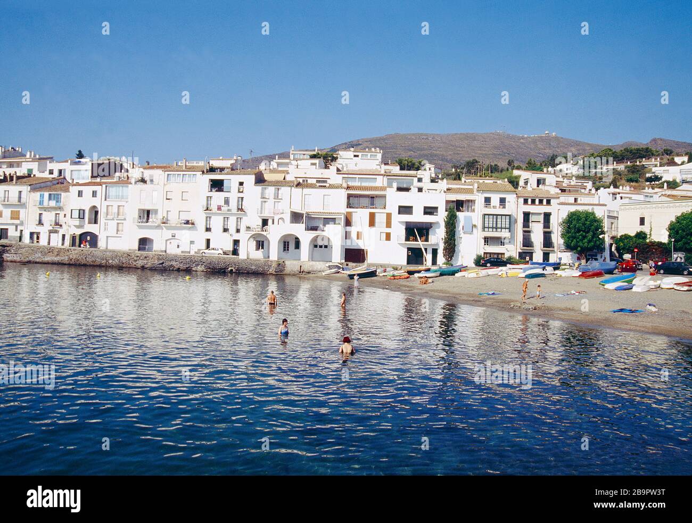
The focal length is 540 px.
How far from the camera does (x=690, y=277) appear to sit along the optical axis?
52625 millimetres

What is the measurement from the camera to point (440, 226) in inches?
3093

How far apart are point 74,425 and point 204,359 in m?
8.85

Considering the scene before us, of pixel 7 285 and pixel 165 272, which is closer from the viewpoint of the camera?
pixel 7 285

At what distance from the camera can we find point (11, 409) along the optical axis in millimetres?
17281

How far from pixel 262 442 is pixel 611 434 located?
10668 millimetres

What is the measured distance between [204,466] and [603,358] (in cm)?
2144

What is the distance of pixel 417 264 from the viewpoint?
7894 cm

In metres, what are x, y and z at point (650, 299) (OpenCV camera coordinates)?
(25.28, 3.11, 44.91)

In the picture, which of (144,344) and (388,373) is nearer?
(388,373)

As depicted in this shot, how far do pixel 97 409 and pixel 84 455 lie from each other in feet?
12.4

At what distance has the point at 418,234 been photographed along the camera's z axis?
78.9 metres

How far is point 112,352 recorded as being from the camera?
25609 mm

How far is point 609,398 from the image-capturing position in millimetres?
20547

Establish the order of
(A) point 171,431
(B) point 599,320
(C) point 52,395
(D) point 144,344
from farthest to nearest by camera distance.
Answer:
(B) point 599,320 → (D) point 144,344 → (C) point 52,395 → (A) point 171,431

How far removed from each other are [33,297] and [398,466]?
4076 centimetres

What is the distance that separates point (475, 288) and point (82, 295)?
38.1 metres

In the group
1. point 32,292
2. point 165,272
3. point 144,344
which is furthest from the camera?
point 165,272

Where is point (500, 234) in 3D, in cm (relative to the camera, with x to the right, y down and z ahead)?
(2229, -397, 7831)

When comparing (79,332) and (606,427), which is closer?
(606,427)

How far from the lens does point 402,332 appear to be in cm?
3347

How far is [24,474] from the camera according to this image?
12711 millimetres

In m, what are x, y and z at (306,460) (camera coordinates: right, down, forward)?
(-1.02, 5.17, 14.08)
